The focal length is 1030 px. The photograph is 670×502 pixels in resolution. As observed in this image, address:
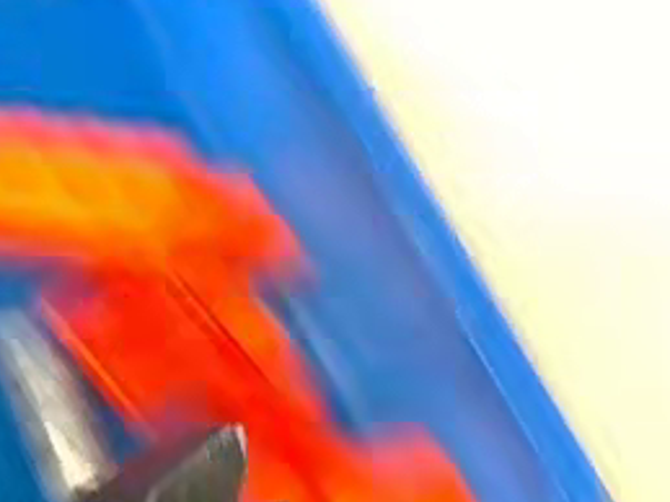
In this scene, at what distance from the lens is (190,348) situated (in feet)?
0.763

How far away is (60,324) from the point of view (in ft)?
0.763

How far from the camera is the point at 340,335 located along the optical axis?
23.9 cm

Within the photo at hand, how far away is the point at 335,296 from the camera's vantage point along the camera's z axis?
0.806ft

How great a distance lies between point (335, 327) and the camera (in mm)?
241

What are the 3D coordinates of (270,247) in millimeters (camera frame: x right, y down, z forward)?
(-15, 0, 250)

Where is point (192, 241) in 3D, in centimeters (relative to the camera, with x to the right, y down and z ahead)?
(-3.4, -0.2, 24.7)

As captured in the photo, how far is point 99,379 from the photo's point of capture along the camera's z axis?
22.7 centimetres

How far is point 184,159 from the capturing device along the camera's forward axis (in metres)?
0.261

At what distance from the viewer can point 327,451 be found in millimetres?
221

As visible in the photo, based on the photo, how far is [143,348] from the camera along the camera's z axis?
232 millimetres

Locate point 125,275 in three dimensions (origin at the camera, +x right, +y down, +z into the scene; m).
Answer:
(-0.049, 0.006, 0.240)
